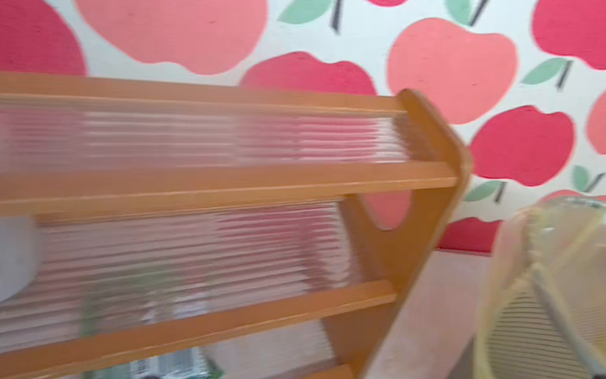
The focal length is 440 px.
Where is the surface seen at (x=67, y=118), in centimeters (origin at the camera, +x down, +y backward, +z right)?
(-3.8, -26.8, -12.6)

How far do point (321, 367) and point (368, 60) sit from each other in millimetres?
337

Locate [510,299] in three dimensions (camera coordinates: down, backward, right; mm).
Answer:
(75, -310, 152)

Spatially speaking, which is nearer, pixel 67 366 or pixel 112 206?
pixel 112 206

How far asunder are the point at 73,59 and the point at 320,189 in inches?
13.95

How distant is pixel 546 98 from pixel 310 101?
422 mm

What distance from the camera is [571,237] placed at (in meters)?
0.405

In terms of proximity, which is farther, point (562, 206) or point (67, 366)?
point (562, 206)

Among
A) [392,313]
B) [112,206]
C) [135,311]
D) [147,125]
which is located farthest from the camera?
[392,313]

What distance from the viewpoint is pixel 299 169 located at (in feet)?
0.920

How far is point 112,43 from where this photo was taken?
49.1cm

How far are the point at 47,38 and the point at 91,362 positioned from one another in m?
0.317

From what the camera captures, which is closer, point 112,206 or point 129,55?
point 112,206

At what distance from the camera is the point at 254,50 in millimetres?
509

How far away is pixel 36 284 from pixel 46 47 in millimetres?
249

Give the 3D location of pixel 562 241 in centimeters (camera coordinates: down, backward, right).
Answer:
(4.9, -40.5, 25.5)

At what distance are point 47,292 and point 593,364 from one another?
36.3 cm

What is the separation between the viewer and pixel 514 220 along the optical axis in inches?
13.98

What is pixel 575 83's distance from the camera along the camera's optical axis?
0.573m

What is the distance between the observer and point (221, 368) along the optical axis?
1.636 feet

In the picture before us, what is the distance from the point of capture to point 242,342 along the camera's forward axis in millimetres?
525

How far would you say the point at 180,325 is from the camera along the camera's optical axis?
1.151 ft

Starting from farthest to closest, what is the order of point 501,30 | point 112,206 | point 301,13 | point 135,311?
1. point 501,30
2. point 301,13
3. point 135,311
4. point 112,206
